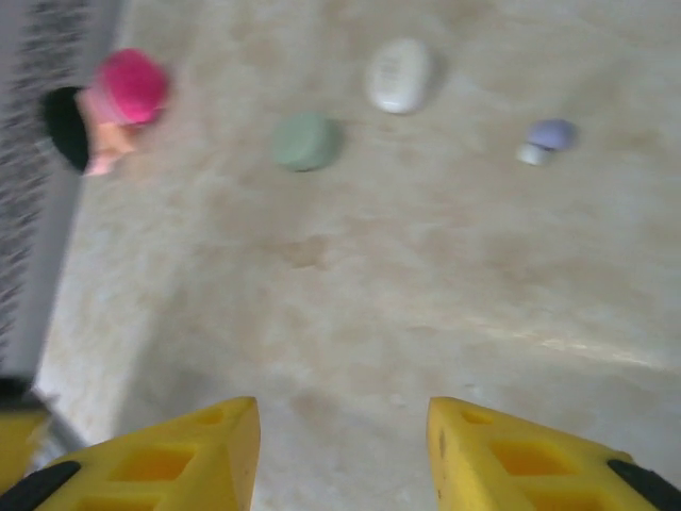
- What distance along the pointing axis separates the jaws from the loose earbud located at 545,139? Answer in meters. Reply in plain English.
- The loose earbud located at 545,139 lies ahead of the gripper tips, along the gripper axis, by 0.15 m.
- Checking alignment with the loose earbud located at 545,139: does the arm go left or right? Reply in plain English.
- With the gripper as reference, the loose earbud located at 545,139 sits to the right.
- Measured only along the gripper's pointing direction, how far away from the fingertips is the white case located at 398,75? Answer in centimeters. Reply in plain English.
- Measured along the approach axis, the fingertips are short of the white case located at 398,75 by 23 cm.
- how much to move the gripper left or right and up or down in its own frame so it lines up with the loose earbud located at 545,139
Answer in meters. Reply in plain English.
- The in-plane displacement from the gripper axis to the loose earbud located at 545,139 amounts to 0.11 m to the right and 0.03 m up.
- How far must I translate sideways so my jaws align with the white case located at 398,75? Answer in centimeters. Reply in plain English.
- Seen from the wrist camera, the white case located at 398,75 is offset from the fingertips by 4 cm to the right.
